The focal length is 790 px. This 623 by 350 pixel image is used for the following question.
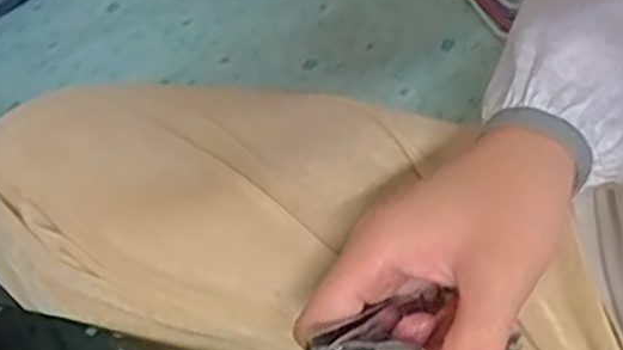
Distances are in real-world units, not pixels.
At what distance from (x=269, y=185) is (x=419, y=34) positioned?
304mm

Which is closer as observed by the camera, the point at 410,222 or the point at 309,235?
the point at 410,222

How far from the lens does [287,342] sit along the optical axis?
39.2cm

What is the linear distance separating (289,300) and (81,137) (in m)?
0.141

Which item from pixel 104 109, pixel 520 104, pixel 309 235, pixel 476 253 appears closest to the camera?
pixel 476 253

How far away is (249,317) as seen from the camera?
0.392 meters

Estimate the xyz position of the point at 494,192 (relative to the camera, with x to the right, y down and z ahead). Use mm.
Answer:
(68, 7, 294)

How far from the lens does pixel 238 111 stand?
0.424 metres

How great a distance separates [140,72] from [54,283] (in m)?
0.270

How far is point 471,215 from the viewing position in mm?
291

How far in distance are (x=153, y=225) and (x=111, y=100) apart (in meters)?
0.088

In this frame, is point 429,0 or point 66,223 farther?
point 429,0

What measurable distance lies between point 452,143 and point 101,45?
14.01 inches

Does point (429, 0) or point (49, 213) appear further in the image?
point (429, 0)

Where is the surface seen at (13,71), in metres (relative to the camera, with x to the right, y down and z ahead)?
(-0.243, -0.086, 0.663)

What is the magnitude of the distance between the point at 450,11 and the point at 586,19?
34.4 cm

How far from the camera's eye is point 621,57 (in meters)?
0.312

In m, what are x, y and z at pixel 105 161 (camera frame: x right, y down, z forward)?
(-0.104, -0.007, 0.411)

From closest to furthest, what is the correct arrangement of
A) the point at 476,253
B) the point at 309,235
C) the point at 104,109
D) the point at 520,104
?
the point at 476,253, the point at 520,104, the point at 309,235, the point at 104,109

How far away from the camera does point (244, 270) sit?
0.388m

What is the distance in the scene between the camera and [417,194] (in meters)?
0.303

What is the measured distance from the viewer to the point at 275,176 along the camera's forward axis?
0.399 metres

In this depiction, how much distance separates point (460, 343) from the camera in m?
0.276
